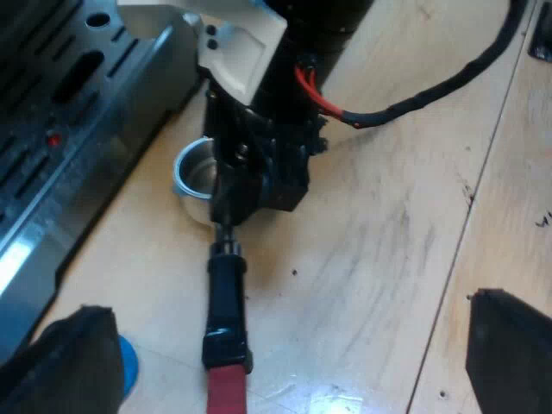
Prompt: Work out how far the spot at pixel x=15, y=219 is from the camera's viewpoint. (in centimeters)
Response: 32.6

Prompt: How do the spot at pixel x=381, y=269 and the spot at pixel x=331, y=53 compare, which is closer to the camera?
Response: spot at pixel x=331, y=53

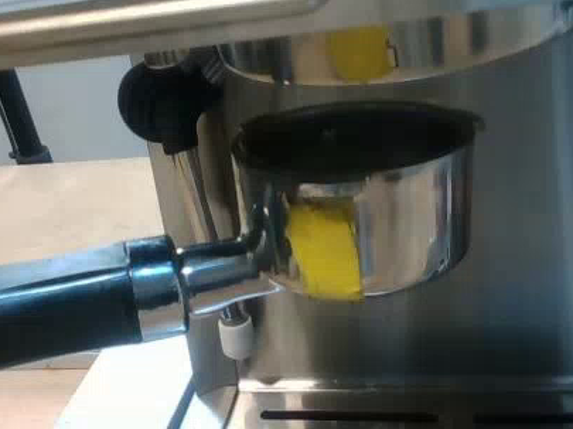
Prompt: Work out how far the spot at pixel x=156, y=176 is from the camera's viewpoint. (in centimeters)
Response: 31.1

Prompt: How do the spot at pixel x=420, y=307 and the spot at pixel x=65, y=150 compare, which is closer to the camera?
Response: spot at pixel x=420, y=307

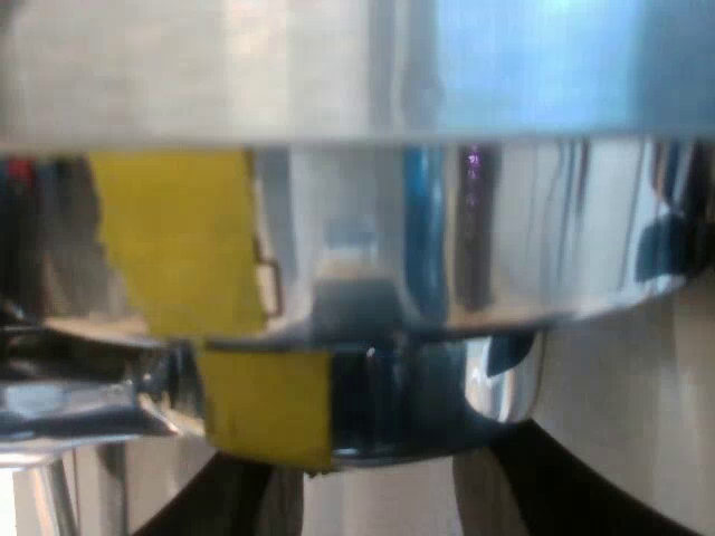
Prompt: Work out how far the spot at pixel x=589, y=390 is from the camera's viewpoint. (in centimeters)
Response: 15.9

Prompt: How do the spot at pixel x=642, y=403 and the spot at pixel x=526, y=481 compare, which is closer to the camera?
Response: spot at pixel x=526, y=481

